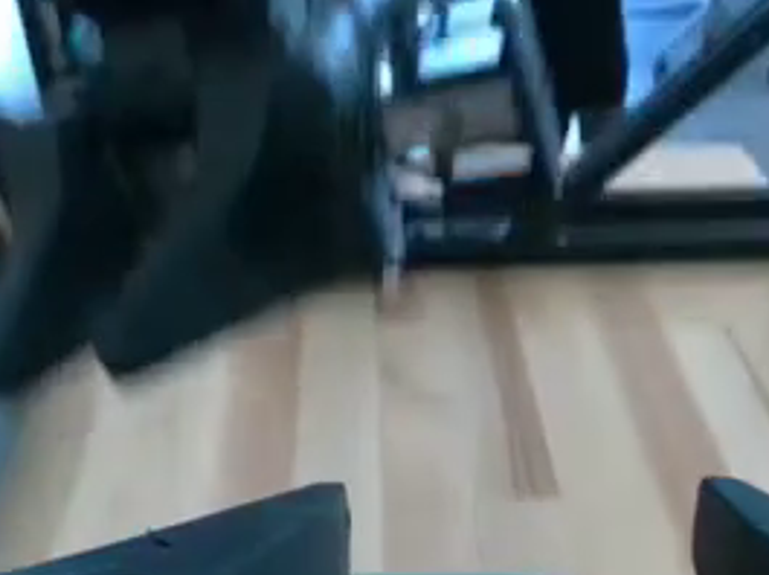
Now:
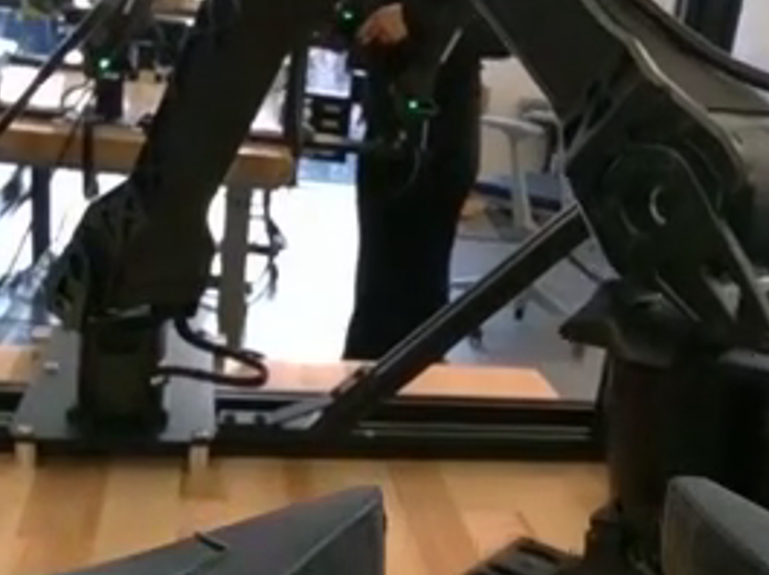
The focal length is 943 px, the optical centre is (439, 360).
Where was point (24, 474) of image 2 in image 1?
hidden
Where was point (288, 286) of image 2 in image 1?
[460, 28]
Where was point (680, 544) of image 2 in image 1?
on the gripper
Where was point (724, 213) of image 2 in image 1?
moved
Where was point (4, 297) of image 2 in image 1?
hidden
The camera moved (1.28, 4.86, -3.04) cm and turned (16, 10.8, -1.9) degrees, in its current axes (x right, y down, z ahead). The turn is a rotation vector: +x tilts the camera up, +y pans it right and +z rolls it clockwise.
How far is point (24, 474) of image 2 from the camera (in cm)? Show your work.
Match in image 1: hidden, so can't triangulate
Estimated depth ≈ 58.6 cm
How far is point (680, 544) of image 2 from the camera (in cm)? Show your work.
Match in image 1: it moves with the camera, so can't triangulate
Estimated depth ≈ 9.7 cm
